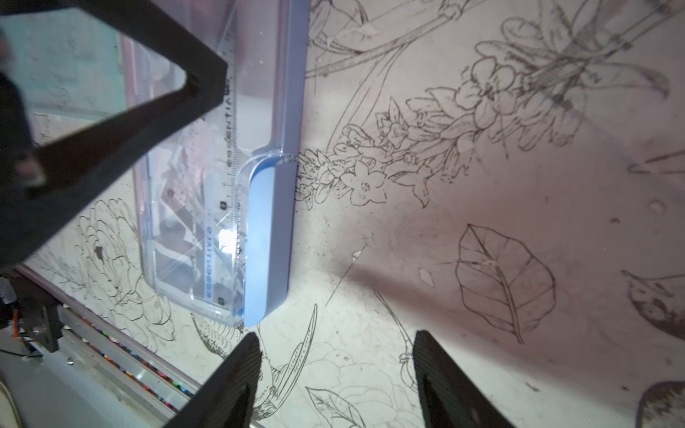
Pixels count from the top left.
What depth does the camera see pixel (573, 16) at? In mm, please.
77
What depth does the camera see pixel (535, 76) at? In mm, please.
83
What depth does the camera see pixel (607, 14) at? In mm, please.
73
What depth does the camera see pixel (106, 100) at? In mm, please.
175
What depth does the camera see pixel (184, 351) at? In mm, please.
199
